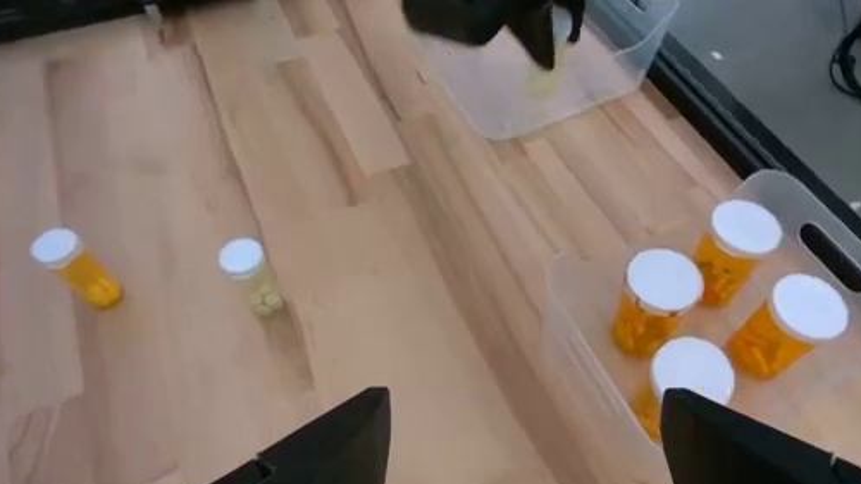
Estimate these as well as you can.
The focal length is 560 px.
Operator: How far should the end effector advance along its axis to be level with the bottle at pixel [57, 250]? (Unit: metres)
Robot: 0.242
Operator: The white cap at pixel [806, 302]: how far in front of the fingers, along the direction the hand points? (Unit: metres)
Robot: 0.220
Operator: Compared with the jaws, is the bottle at pixel [57, 250] on the left or the right?
Robot: left
Operator: Is the white cap at pixel [806, 302] positioned to the left or right of the gripper in this frame?
Robot: right
